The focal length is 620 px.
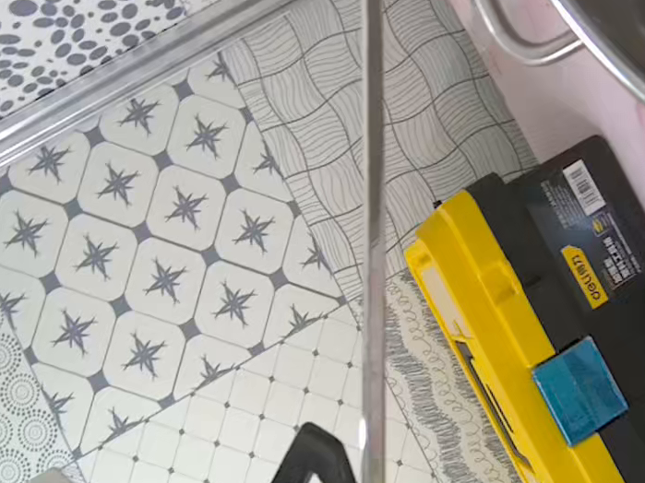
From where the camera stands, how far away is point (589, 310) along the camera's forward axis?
49.7 centimetres

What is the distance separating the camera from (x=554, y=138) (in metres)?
0.611

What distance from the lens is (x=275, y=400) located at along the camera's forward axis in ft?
2.276

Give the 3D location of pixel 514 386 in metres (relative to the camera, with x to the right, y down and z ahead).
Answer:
(0.161, 0.113, 0.496)

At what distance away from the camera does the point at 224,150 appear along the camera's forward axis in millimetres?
736

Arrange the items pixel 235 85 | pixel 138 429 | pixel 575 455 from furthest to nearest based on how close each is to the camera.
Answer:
1. pixel 235 85
2. pixel 138 429
3. pixel 575 455

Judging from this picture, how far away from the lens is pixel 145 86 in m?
0.743

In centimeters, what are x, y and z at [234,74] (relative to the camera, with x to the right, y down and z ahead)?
(-9.8, -18.0, 74.9)

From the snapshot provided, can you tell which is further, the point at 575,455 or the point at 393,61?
the point at 393,61

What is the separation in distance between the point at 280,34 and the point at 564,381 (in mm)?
493

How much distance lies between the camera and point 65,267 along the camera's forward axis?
0.719 m

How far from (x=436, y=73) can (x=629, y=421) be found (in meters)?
0.431

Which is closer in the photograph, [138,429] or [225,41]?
[138,429]

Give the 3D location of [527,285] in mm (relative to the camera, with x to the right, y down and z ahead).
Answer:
(169, 34, 493)

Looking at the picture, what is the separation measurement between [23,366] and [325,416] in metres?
0.336

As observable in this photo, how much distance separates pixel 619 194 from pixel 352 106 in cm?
33.3

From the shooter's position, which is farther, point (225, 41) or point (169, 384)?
point (225, 41)

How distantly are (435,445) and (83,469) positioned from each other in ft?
1.275

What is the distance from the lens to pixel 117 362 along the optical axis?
0.702 metres

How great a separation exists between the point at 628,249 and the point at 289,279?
1.190 ft

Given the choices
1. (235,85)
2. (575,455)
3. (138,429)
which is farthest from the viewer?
(235,85)

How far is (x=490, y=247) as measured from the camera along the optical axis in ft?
1.621

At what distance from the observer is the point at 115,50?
70.9 cm
